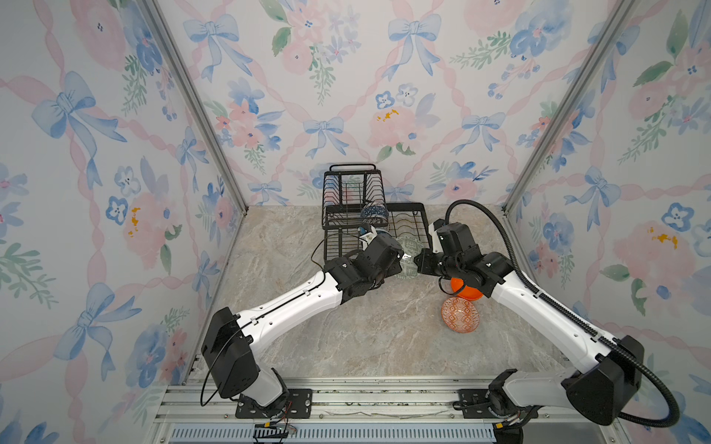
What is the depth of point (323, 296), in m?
0.494
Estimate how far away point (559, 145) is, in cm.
94.7
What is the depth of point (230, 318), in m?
0.438
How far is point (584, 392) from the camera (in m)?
0.428
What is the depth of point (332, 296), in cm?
49.9
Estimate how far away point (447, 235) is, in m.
0.593
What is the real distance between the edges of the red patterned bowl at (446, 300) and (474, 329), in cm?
11.8
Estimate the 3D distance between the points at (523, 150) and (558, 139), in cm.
11.1
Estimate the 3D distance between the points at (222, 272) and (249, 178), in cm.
39.3
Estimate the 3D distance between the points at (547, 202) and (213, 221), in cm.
123.6
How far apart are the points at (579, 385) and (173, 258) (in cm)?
95.8
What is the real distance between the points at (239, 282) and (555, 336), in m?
0.933
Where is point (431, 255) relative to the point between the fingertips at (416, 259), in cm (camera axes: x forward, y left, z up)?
-9.9, -2.0, 2.0
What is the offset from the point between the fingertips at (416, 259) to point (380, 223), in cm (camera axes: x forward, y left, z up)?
4.7, 9.9, 10.7
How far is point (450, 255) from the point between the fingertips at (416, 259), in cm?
19.5
